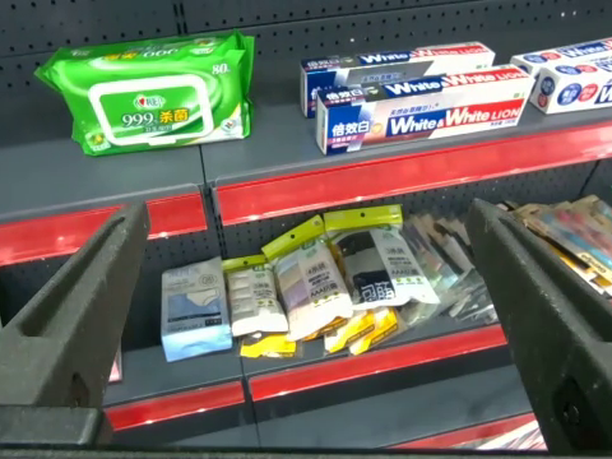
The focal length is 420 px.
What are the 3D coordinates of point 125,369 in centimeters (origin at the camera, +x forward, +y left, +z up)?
(70.5, 31.5, -24.3)

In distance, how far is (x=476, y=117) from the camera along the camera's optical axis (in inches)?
18.20

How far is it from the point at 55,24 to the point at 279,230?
19.82 inches

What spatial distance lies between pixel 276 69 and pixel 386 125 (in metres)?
0.25

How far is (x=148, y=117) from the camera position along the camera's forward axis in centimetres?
42.5

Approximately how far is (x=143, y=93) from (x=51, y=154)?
0.15 metres

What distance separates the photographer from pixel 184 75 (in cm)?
40.2

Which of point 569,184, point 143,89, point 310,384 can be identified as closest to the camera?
point 143,89

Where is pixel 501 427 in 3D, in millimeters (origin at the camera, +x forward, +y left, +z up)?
(991, -438, -450)

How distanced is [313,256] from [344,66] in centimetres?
39.0

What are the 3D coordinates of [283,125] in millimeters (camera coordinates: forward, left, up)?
(495, 29, 121)

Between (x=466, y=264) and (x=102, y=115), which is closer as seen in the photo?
(x=102, y=115)

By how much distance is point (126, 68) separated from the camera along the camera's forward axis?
1.288 feet

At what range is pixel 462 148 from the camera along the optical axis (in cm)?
45.9

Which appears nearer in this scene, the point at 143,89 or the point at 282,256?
the point at 143,89

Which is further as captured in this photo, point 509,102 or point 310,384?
point 310,384

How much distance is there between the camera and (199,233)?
79.7 centimetres

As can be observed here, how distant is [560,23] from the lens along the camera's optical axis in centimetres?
71.6

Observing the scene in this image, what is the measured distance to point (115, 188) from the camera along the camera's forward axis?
0.41 m

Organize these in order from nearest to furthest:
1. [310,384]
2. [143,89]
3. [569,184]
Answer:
[143,89] → [310,384] → [569,184]

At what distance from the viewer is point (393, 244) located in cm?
79.6

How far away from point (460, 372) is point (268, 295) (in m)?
0.58

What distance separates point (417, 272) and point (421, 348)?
129mm
